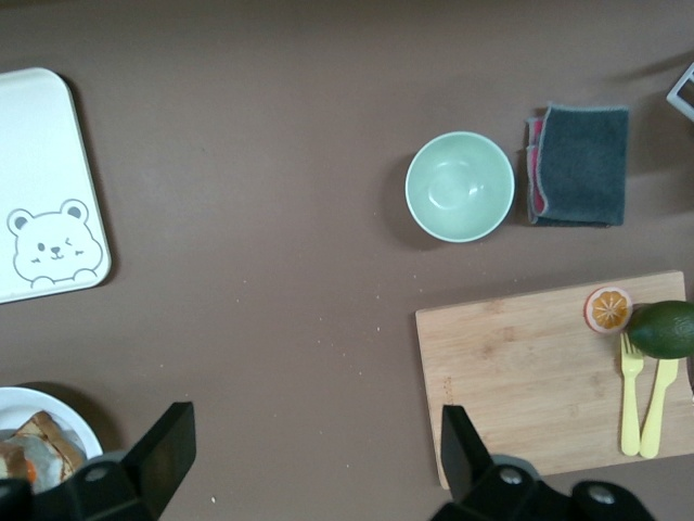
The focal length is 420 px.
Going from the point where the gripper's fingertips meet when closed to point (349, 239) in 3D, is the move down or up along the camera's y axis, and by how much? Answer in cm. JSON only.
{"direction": "up", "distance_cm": 8.8}

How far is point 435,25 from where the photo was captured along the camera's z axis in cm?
49.4

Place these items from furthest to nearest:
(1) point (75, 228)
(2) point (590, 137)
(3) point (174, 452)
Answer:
(1) point (75, 228), (2) point (590, 137), (3) point (174, 452)

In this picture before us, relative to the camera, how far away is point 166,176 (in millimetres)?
518

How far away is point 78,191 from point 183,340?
0.23 m

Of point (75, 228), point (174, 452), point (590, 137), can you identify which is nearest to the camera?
point (174, 452)

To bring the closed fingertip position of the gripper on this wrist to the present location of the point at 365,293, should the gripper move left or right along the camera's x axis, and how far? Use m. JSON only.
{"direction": "right", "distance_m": 0.031}

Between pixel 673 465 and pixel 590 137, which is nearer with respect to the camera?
pixel 590 137

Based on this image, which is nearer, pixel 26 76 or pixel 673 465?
pixel 26 76

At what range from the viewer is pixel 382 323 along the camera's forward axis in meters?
0.53

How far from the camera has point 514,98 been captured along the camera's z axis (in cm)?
50.0

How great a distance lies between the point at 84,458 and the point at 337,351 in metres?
0.36

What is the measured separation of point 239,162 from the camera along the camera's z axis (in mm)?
514

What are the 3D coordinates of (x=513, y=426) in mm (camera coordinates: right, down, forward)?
(207, 207, 528)

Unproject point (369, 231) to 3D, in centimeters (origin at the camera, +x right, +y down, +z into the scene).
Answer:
(2.4, -3.8, 52.0)

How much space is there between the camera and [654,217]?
511mm

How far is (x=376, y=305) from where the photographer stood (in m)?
0.53

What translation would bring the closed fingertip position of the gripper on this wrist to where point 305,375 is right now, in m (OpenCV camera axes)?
(-0.047, 0.085, 0.377)

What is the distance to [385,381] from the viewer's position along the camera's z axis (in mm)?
539

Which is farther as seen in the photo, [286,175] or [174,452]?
[286,175]

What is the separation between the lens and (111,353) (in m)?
0.54

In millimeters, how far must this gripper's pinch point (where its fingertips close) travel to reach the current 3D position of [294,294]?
371

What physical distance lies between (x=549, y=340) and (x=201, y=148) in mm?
489

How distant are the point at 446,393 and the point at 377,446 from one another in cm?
11.7

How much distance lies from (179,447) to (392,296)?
1.334 ft

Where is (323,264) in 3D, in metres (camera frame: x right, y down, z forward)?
(-0.033, 0.002, 0.525)

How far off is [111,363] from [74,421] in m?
0.08
